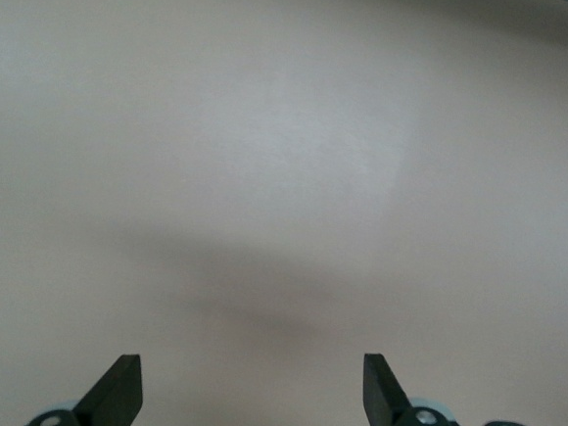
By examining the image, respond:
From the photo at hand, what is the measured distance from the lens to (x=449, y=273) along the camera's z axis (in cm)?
51.0

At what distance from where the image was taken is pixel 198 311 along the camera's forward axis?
0.509 metres

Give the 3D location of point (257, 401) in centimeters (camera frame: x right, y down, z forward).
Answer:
(-3.7, 26.1, 51.9)

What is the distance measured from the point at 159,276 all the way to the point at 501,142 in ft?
1.594

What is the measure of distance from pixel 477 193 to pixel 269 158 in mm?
277

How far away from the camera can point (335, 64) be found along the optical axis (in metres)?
0.489

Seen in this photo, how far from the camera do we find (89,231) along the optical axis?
0.500 m

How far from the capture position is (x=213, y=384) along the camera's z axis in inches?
20.33

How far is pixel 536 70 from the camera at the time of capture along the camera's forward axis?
492 millimetres

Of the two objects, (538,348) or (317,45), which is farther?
(538,348)

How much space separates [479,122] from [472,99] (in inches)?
1.24

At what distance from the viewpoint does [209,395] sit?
1.697ft

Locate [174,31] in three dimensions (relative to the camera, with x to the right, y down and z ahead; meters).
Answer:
(-0.140, -0.232, 0.484)

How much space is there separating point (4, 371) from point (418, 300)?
0.579m

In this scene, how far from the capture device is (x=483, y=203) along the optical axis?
19.82 inches

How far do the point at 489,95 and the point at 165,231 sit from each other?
1.504 ft

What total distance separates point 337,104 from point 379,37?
99 mm

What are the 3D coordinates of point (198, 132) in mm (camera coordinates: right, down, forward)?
(-112, -104, 493)

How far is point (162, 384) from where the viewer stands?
515 mm
